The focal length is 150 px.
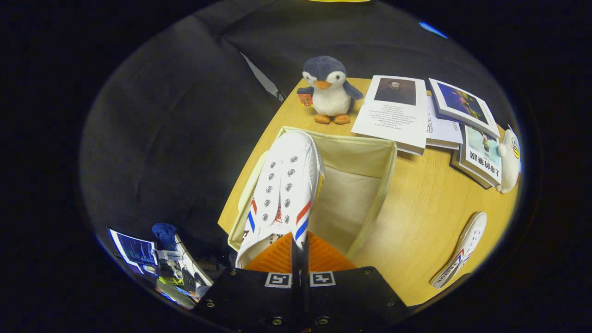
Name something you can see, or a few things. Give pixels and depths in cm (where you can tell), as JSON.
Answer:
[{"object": "bench", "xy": [417, 227], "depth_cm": 23.8}, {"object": "open storage box", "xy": [370, 204]}]

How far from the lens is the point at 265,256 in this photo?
0.304ft

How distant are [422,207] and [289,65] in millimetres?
858

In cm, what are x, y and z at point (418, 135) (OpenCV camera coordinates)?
(23.0, -8.3, 22.4)

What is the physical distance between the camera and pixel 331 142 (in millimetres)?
240

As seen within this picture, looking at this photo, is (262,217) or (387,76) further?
(387,76)

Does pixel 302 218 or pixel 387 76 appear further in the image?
pixel 387 76

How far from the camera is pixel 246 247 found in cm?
13.1

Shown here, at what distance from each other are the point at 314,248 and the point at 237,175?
0.921 m

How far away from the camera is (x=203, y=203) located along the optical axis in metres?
0.791

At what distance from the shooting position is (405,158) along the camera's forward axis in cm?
30.4

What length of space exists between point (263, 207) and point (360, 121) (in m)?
0.300

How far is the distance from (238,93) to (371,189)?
81.8 centimetres

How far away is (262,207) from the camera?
0.492ft

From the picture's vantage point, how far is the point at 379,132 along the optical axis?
279 mm

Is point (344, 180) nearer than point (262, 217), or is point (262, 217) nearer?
point (262, 217)

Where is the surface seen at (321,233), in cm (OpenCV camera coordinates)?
(4.6, 16.1, 32.2)

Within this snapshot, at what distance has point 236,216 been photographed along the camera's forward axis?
17.73 inches
